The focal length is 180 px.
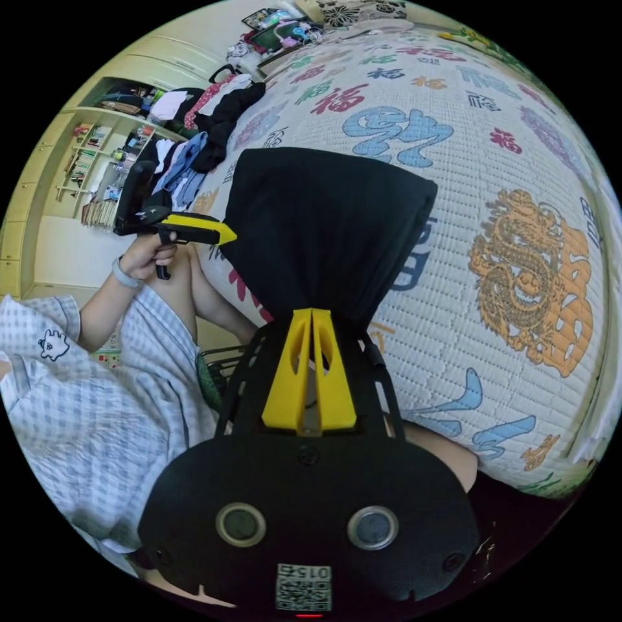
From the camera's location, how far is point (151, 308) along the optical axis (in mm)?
292

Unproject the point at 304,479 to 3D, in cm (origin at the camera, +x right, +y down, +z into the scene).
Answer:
(-0.2, 4.5, 3.8)

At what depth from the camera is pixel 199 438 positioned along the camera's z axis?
22.8 cm

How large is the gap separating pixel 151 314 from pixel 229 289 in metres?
0.19

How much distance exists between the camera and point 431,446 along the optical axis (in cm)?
12.4

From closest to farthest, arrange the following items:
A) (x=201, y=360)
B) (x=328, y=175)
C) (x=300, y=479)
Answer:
1. (x=300, y=479)
2. (x=328, y=175)
3. (x=201, y=360)

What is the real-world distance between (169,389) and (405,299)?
36.9 cm

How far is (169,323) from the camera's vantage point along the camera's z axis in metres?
0.32

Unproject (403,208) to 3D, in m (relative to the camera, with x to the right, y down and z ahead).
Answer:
(0.083, -0.099, 0.138)

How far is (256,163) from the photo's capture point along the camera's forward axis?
0.23 m

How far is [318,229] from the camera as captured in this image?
0.18 m

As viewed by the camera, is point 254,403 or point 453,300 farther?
point 453,300

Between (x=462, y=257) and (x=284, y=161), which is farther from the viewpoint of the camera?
(x=284, y=161)

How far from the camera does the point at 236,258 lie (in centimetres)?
26.1

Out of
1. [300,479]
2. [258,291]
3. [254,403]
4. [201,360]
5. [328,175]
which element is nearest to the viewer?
[300,479]

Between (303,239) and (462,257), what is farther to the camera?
(303,239)

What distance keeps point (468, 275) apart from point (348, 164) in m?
0.17

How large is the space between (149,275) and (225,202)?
23.2cm

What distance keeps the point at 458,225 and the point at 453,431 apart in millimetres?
188

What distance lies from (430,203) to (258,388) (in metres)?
0.20

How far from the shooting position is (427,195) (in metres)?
0.13

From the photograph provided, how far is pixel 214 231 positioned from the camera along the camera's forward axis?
23.4 centimetres

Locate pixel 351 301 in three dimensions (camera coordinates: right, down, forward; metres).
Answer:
(0.036, -0.014, 0.168)
